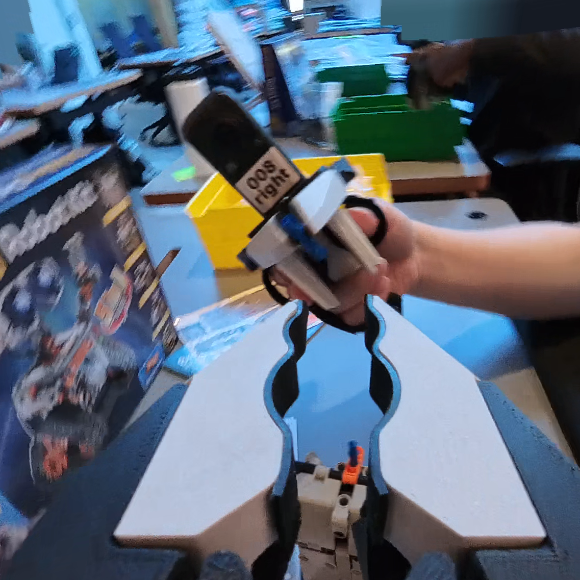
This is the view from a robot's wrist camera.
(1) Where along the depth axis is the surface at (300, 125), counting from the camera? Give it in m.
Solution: 1.24 metres.
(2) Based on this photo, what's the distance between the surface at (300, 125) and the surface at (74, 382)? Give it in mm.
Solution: 1060 millimetres.
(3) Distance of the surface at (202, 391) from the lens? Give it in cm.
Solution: 9 centimetres.
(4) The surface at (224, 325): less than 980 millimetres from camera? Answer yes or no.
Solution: Yes.
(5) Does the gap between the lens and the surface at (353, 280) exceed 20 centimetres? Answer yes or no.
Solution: Yes.
